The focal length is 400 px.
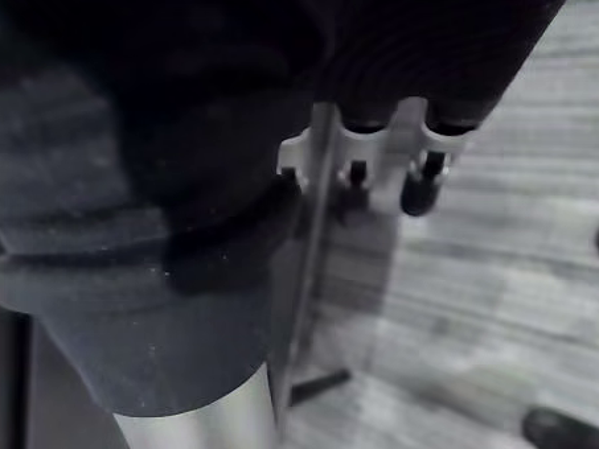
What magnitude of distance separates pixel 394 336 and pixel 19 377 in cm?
57.8

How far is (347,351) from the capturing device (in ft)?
2.605

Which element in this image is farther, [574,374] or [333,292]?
[333,292]

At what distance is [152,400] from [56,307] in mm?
35

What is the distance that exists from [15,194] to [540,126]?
68.9cm

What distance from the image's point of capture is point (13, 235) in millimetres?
64

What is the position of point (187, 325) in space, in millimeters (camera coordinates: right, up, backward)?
(-20, -18, -70)

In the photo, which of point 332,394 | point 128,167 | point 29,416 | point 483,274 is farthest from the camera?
point 332,394

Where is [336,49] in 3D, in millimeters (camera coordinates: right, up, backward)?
(9, 40, -98)

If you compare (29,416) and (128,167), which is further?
(29,416)

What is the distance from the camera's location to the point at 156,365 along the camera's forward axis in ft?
0.255

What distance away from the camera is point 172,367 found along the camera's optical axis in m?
0.086

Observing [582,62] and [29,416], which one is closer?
[29,416]

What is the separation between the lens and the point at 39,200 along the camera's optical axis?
3.10 inches

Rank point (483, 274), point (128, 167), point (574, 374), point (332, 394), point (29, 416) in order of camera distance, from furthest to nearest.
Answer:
point (332, 394)
point (483, 274)
point (574, 374)
point (29, 416)
point (128, 167)

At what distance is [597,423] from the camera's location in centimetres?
51.0

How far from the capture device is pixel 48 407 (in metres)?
0.340

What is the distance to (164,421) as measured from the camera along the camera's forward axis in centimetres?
9.2

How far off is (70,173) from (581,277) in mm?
652

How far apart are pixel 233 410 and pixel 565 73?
0.696 m

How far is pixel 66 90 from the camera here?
7.2 cm

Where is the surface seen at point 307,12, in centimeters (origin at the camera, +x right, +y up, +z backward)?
(0.2, 4.1, -8.4)

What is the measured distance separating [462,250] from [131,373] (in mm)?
662
